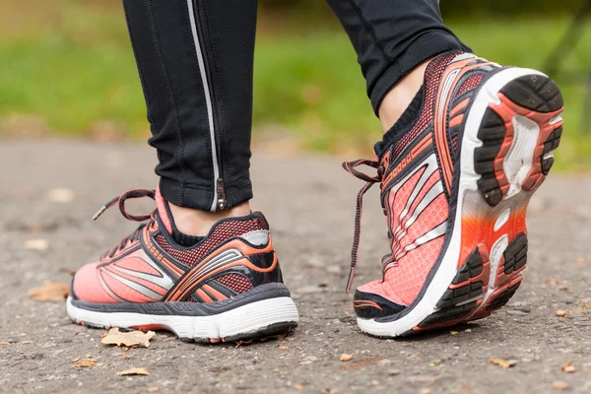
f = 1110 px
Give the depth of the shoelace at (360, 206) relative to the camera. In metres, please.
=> 1.113 m
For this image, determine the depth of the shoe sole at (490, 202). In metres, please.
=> 0.982 m
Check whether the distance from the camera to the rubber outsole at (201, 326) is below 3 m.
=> Yes
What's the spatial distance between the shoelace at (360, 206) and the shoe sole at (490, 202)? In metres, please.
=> 0.169 m
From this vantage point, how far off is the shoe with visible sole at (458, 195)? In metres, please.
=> 0.997 m
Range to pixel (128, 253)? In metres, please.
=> 1.176 m
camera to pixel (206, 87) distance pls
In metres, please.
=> 1.069 m
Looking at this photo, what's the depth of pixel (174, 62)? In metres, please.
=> 1.063 m
